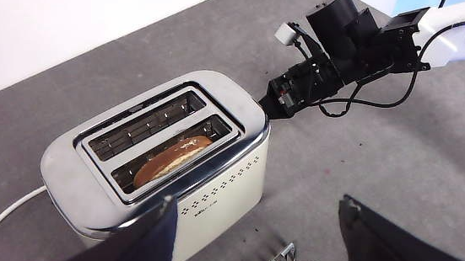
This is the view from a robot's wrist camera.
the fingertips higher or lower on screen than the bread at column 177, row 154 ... lower
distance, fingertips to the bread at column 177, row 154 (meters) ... 0.304
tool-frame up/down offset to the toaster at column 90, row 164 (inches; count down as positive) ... 4.2
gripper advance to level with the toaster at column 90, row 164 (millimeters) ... 261
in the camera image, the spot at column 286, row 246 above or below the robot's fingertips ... below
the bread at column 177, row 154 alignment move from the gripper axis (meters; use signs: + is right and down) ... [-0.091, 0.100]
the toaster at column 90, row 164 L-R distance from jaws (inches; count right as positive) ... -7.2
